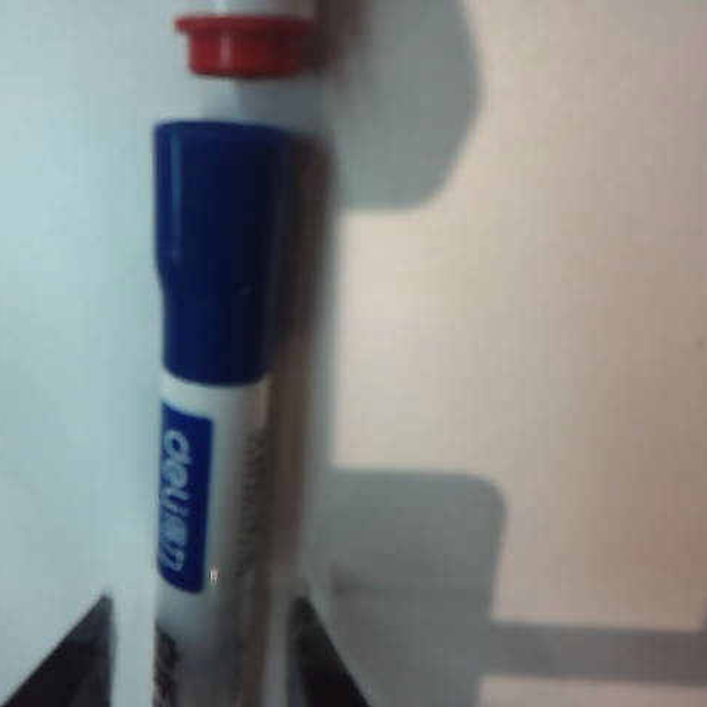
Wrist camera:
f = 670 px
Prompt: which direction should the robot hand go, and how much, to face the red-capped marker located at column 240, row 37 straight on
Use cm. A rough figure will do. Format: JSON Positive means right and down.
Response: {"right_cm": 1, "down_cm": -7}

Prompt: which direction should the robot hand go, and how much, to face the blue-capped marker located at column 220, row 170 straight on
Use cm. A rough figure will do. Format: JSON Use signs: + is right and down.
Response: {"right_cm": 0, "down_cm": -6}

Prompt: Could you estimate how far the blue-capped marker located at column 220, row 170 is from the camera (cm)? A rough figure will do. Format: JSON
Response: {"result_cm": 8}

